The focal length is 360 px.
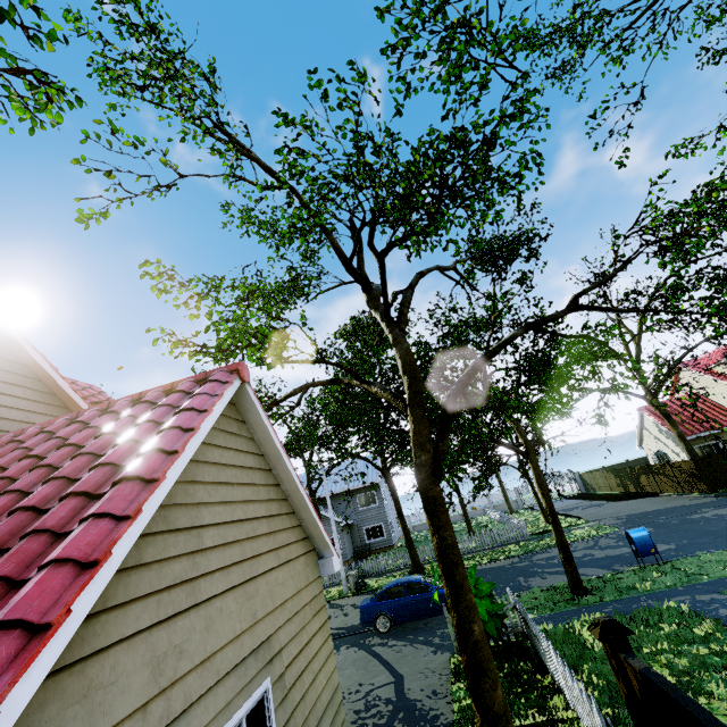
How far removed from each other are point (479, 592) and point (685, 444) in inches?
1086

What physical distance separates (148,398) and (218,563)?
2.64 m

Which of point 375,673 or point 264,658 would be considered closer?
point 264,658

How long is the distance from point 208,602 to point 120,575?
1292 mm

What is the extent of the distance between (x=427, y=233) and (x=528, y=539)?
24.2 m

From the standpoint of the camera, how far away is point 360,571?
82.5 feet

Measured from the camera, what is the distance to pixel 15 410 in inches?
291

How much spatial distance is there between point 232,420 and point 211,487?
1243 mm

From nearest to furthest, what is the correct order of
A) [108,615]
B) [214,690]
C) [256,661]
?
[108,615], [214,690], [256,661]

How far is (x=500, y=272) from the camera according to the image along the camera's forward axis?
1302 centimetres

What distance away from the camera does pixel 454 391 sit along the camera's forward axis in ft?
23.2

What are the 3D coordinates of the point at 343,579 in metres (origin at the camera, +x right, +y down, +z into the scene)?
(-1.19, 12.91, 21.69)

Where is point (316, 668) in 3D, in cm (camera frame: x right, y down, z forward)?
(-77, 497, 593)

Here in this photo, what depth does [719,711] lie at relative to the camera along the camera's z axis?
18.5 feet

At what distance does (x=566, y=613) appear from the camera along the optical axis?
10875 millimetres

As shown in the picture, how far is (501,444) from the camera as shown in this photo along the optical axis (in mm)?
13961

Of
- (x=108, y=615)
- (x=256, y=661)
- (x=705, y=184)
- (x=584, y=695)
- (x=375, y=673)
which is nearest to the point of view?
(x=108, y=615)

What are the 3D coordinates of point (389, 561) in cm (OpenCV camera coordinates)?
(193, 1494, 2741)

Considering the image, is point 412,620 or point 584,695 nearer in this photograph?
point 584,695

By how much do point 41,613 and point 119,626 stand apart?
2.91 ft

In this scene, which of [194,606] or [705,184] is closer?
[194,606]

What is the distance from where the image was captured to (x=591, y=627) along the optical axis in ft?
12.0

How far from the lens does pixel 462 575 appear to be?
597 cm
